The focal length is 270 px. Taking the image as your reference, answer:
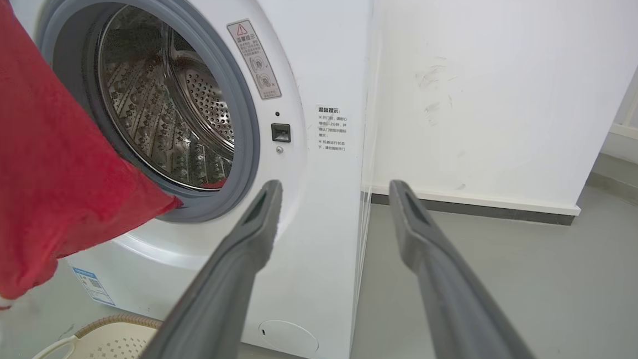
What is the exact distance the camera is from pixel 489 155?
81.7 cm

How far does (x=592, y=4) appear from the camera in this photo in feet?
1.861

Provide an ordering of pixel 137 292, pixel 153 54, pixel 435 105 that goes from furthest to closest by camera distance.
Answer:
pixel 435 105 > pixel 153 54 > pixel 137 292

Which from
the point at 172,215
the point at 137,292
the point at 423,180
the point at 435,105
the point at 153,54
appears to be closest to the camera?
the point at 172,215

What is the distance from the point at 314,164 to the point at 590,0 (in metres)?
0.805

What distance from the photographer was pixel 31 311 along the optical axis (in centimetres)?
66.0

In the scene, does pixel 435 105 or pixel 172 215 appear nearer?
pixel 172 215

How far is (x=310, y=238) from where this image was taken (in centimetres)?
36.7

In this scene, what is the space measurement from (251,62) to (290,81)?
0.156 ft

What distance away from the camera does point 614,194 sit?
0.993 meters

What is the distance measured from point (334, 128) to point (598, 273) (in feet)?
3.015

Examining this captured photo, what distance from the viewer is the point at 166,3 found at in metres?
0.281

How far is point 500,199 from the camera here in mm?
871

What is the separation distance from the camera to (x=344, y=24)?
0.234 m

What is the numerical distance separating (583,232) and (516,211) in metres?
0.221

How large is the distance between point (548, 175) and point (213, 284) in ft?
3.386

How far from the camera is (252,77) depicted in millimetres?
300

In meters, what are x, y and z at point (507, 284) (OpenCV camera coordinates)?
(0.497, 0.279, 0.689)

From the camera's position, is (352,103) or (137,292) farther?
(137,292)

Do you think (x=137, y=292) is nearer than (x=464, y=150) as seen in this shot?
Yes

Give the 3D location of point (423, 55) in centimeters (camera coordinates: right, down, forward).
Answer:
(29.4, -35.1, 74.1)

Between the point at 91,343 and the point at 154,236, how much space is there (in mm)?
207

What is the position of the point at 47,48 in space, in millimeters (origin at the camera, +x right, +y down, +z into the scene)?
(-359, -172, 348)
